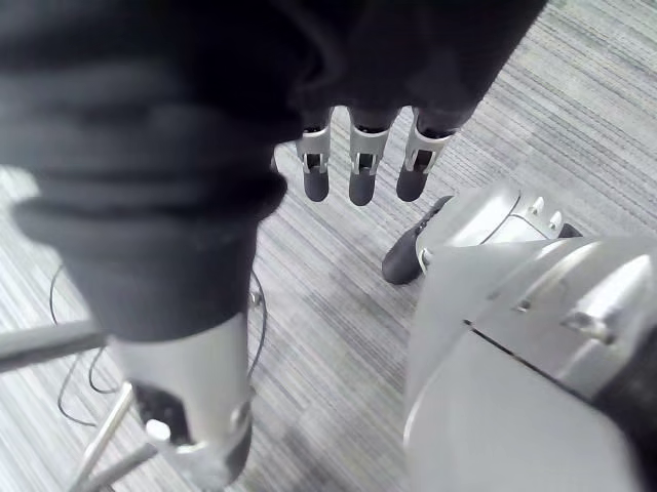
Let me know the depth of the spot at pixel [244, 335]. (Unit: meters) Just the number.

0.146

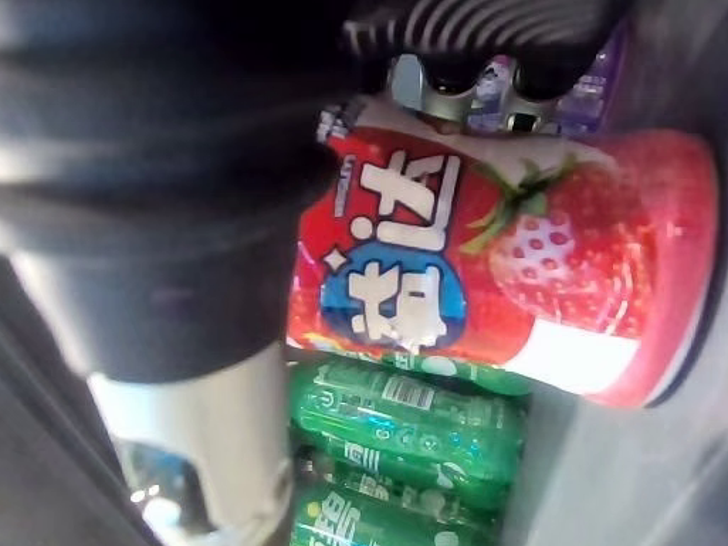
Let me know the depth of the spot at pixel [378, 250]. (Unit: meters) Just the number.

0.088

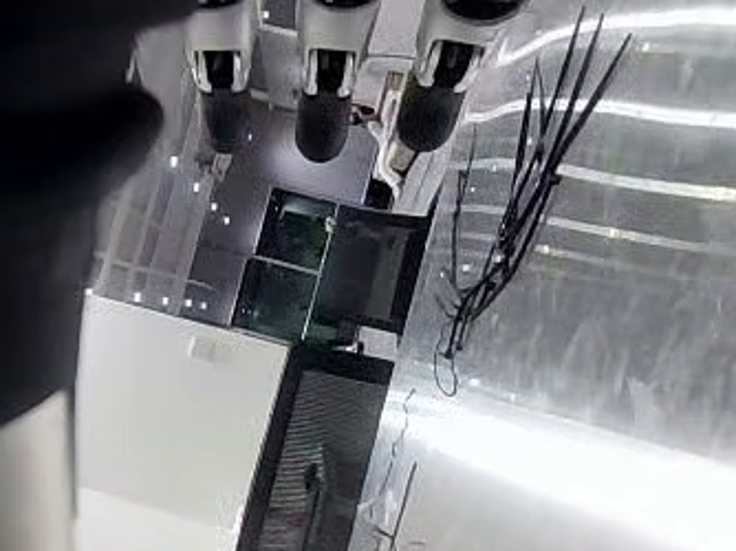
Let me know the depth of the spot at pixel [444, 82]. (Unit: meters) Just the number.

0.169

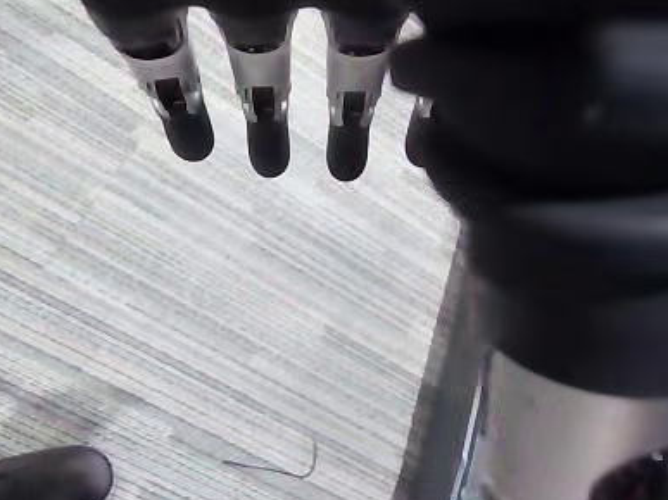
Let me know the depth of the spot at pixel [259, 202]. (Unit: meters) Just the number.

0.717

